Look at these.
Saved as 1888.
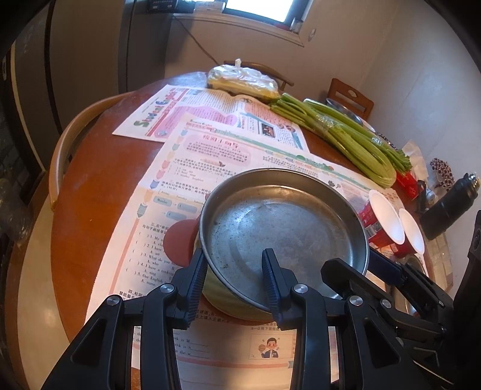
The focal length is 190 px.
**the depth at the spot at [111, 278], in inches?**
5.5 inches

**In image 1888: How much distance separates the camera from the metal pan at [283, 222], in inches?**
6.3 inches

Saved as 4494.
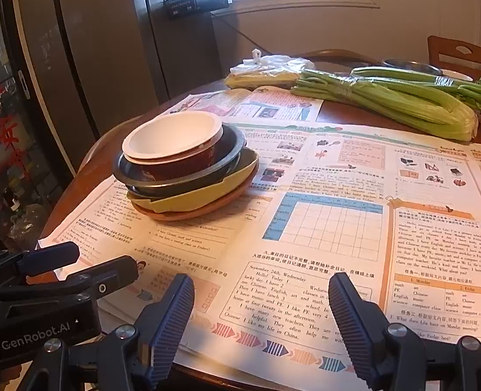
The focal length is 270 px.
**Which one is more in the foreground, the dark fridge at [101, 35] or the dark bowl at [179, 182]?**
the dark bowl

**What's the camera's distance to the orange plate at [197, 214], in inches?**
10.3 inches

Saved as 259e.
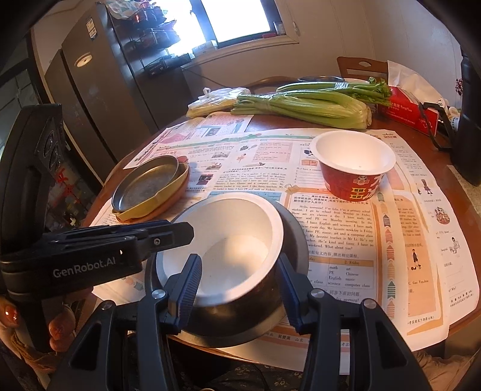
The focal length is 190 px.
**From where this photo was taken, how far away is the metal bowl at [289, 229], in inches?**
5.7 inches

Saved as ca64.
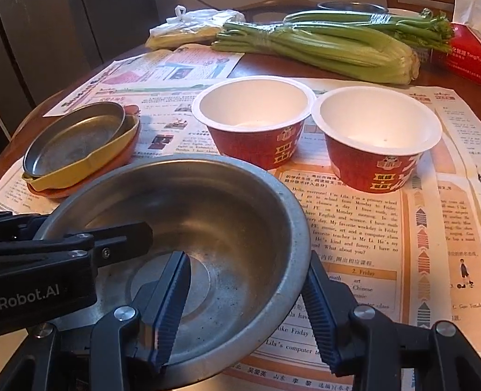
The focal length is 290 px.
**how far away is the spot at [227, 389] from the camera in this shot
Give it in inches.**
5.2 inches

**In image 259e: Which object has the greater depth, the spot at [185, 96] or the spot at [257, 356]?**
the spot at [185, 96]

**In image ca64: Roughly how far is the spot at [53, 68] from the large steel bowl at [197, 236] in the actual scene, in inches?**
46.3 inches

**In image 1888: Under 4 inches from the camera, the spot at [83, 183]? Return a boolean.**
false

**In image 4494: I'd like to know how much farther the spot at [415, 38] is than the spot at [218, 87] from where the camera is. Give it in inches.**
11.6 inches

